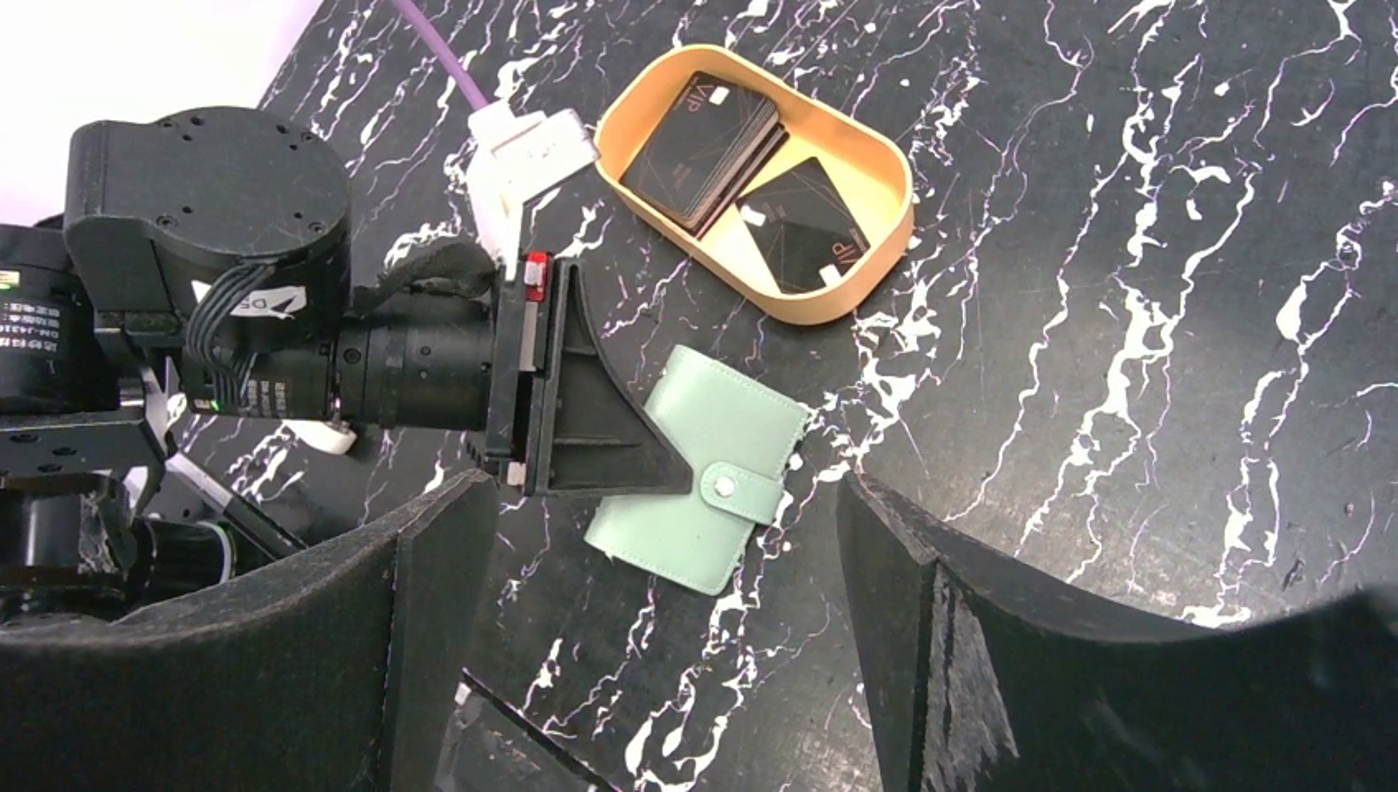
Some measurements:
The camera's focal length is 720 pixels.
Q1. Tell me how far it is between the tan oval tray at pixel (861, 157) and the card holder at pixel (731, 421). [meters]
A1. 0.17

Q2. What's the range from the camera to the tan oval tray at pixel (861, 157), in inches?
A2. 15

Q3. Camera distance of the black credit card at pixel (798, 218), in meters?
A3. 0.40

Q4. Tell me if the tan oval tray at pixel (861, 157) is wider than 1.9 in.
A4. yes

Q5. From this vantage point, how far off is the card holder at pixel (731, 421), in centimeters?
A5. 35

